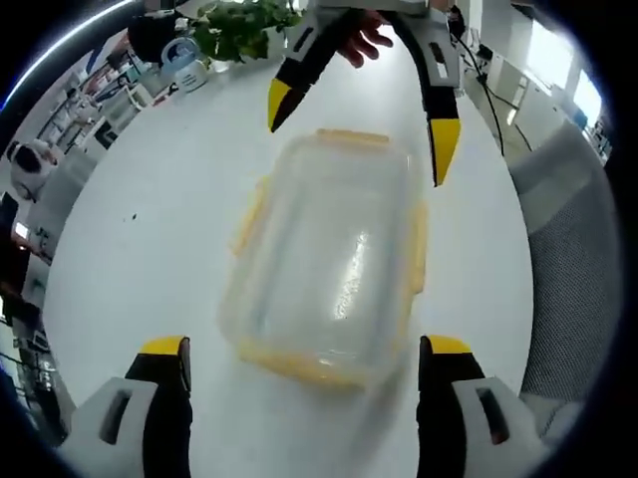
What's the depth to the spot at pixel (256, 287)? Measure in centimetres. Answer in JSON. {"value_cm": 19.1}
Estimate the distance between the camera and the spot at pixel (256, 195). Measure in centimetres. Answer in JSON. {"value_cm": 23.7}
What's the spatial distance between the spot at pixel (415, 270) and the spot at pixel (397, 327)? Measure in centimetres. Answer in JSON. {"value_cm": 5.5}
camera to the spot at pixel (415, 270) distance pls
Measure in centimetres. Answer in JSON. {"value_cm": 17.9}
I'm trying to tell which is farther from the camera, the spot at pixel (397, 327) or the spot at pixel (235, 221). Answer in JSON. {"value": "spot at pixel (235, 221)"}
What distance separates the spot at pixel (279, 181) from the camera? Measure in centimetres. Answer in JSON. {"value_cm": 24.2}
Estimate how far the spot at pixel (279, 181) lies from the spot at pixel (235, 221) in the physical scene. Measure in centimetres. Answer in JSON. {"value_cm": 7.0}
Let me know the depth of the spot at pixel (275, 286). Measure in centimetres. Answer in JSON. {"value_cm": 18.9}
